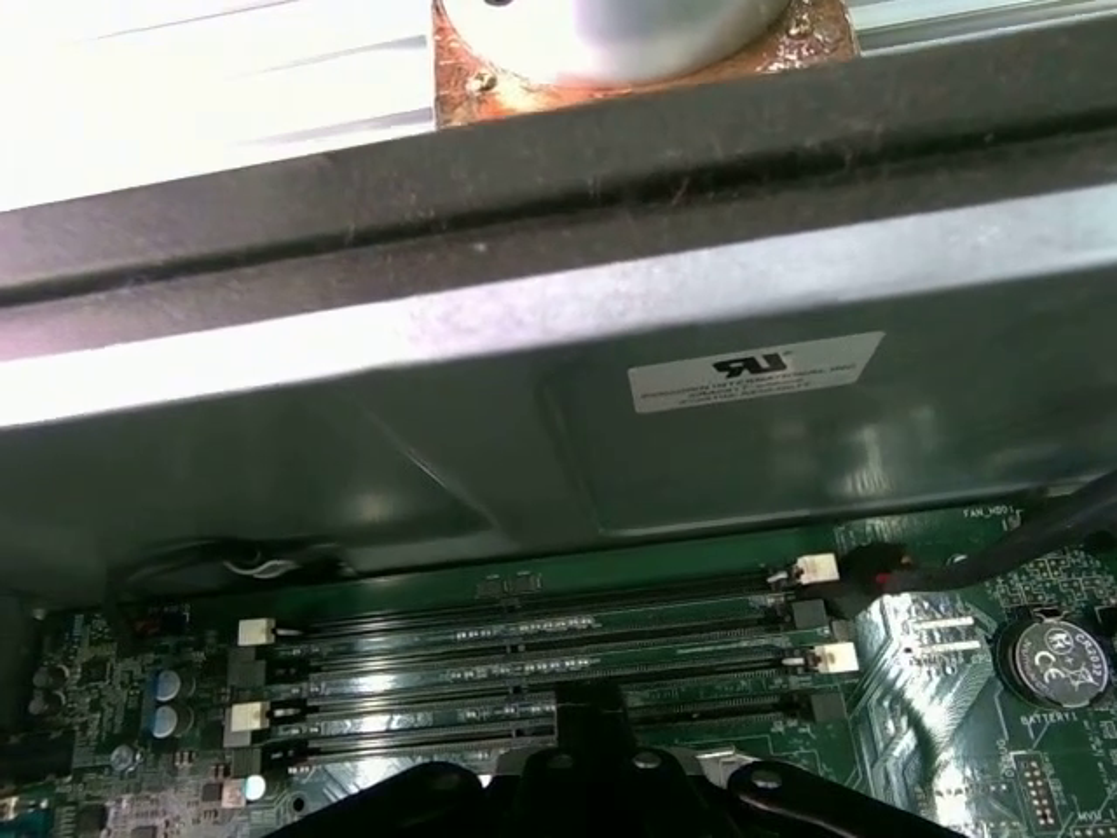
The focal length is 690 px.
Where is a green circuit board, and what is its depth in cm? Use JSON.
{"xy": [929, 732], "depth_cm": 16.6}
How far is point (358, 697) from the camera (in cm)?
18.3
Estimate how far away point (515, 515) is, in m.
0.151
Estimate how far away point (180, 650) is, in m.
0.196
